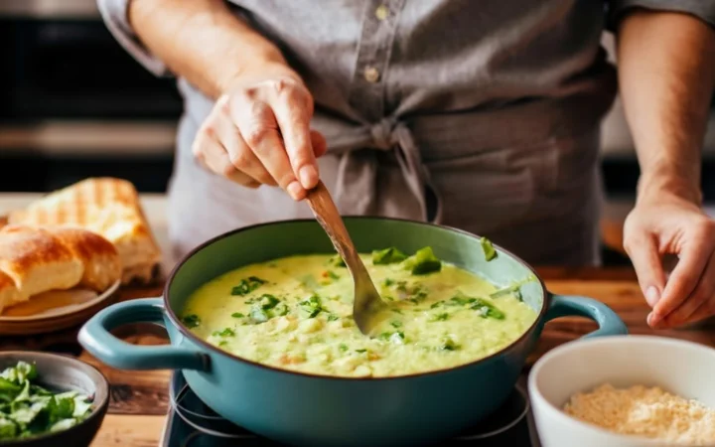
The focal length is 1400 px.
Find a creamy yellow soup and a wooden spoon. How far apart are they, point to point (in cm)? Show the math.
Creamy yellow soup: at (328, 330), depth ~ 100.9 cm
Wooden spoon: at (350, 256), depth ~ 105.7 cm
Offset in the image plane ~ 5.4 cm
Depth offset = 105.7 - 100.9 = 4.8 cm
Total distance = sqrt(offset in the image plane**2 + depth offset**2) = sqrt(5.4**2 + 4.8**2) = 7.2 cm
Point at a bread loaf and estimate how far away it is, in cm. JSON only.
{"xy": [103, 220], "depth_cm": 130.6}
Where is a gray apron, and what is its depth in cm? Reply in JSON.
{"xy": [428, 180], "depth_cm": 131.5}
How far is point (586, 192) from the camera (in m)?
1.43
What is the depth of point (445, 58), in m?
1.28
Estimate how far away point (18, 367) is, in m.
0.98
